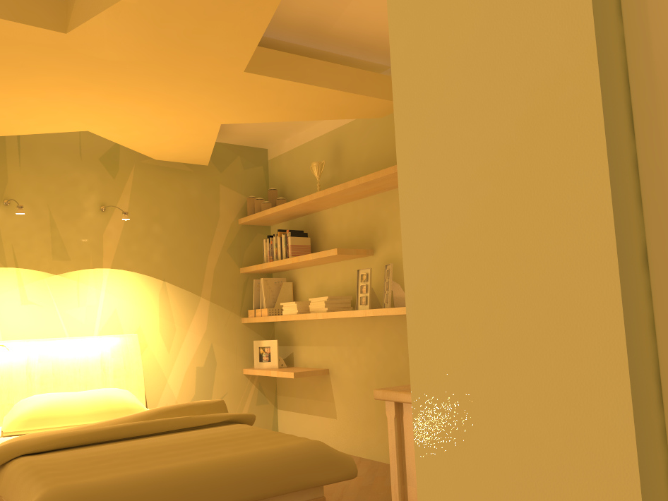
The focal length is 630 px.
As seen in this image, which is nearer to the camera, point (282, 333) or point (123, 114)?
point (123, 114)

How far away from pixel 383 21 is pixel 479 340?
8.68ft

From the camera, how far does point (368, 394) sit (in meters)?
4.16

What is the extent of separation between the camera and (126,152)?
4609mm

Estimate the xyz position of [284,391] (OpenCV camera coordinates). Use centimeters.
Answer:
(-40, 113, 502)

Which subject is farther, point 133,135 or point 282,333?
point 282,333

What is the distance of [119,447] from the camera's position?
268 cm

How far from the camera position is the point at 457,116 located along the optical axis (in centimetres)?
87

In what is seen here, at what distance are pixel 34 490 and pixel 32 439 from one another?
619mm

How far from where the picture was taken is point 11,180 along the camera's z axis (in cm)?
413

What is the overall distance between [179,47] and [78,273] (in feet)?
7.07

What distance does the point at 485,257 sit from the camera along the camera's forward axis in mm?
824

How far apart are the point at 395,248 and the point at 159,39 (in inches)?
76.5

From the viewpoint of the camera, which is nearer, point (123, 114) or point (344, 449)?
point (123, 114)

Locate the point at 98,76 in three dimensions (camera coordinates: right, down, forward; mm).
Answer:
(-1145, -846, 3037)

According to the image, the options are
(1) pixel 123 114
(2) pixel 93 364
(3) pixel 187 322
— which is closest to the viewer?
(1) pixel 123 114

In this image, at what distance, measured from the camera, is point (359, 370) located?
4236mm

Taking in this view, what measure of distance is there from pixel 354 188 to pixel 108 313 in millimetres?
1965

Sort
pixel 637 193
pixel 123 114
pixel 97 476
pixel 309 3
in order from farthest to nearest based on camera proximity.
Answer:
pixel 123 114 → pixel 309 3 → pixel 97 476 → pixel 637 193

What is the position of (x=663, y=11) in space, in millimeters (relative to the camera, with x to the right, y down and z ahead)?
(368, -267, 703)

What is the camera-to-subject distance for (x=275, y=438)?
271 centimetres

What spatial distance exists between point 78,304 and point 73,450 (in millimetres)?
1826

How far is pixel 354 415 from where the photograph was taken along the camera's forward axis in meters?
4.27
